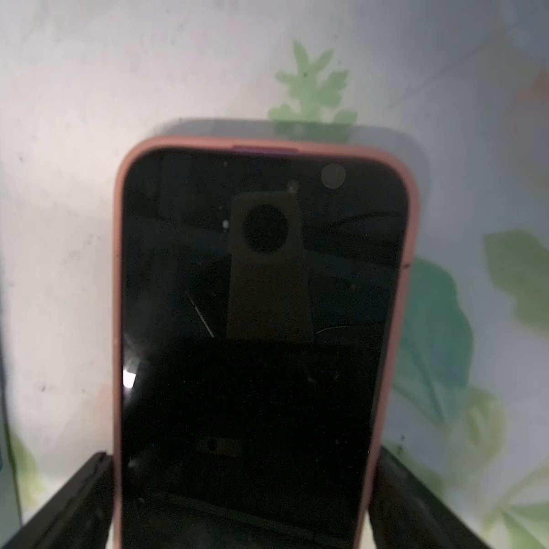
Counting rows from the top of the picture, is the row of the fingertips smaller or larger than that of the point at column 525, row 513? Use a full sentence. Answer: The row number is smaller for the fingertips.
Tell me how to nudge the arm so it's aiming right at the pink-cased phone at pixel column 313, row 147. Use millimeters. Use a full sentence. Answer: Depth aside, aligning with the pink-cased phone at pixel column 313, row 147 needs a move of 19 mm to the right and 82 mm up.
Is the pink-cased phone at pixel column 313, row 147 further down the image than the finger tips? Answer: No.
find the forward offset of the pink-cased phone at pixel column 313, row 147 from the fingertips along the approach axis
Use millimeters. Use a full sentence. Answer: Ignoring sideways offset, the pink-cased phone at pixel column 313, row 147 is ahead of the fingertips along the approach axis by 15 mm.
